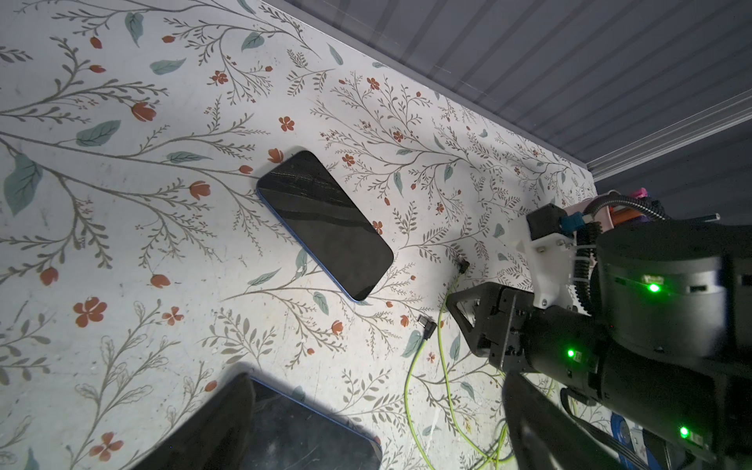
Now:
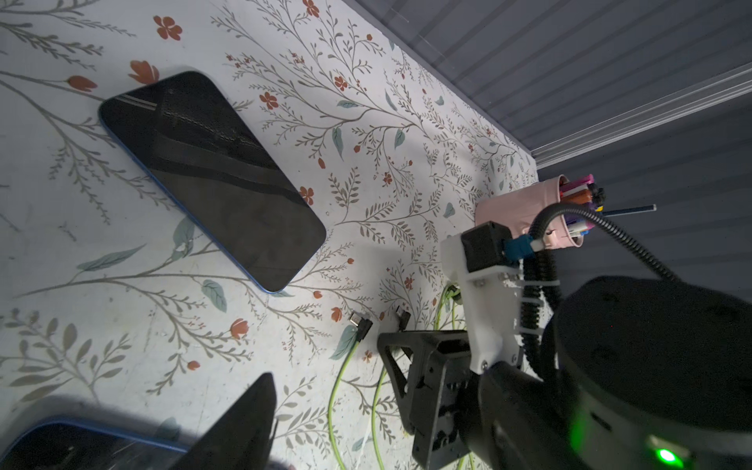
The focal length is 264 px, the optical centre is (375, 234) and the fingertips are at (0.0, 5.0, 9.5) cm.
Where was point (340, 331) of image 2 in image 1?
[408, 334]
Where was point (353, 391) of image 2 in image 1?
[420, 385]
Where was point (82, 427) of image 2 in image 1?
[257, 381]
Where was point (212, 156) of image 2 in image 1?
[317, 205]
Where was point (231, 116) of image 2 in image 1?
[327, 175]
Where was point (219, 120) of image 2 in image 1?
[320, 179]
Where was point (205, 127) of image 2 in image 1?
[311, 186]
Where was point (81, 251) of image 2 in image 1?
[249, 273]
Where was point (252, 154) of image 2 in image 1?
[341, 200]
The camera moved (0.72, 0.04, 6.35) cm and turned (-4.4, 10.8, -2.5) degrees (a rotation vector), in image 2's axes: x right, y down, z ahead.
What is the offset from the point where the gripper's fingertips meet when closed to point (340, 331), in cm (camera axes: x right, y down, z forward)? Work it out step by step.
Match in image 1: (408, 334)
Lens distortion: small
Without the rotation = (408, 334) rotated by (4.4, -10.8, 2.5) degrees = (354, 311)
Parallax in y = 311 − 331 = -20 px
Pixels from centre = 311 − 234 = 77 px
Depth = (focal length × move down − pixels from centre × move ahead) / parallax = (264 × 0.04 − 77 × 6.35) / (-20) = (10.56 − 488.95) / (-20) = -478.39 / (-20) = 23.9 cm
Right of the camera ≈ -3.1 cm
Down from the camera ≈ 8.2 cm
From the fingertips = (right, down, depth) − fingertips = (-3.1, 8.2, 23.9) − (0.0, 5.0, 9.5) = (-3.1, 3.2, 14.4) cm
Between the fingers? no
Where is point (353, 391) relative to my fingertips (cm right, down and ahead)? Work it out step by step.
Match in image 1: (420, 385)
Lens distortion: small
Without the rotation = (420, 385) rotated by (4.4, -10.8, 2.5) degrees = (363, 358)
Parallax in y = 358 − 391 = -33 px
Pixels from centre = 358 − 234 = 124 px
Depth = (focal length × move down − pixels from centre × move ahead) / parallax = (264 × 0.04 − 124 × 6.35) / (-33) = (10.56 − 787.4) / (-33) = -776.84 / (-33) = 23.5 cm
Right of the camera ≈ -2.0 cm
Down from the camera ≈ 13.0 cm
From the fingertips = (right, down, depth) − fingertips = (-2.0, 13.0, 23.5) − (0.0, 5.0, 9.5) = (-2.0, 8.0, 14.0) cm
Between the fingers? no
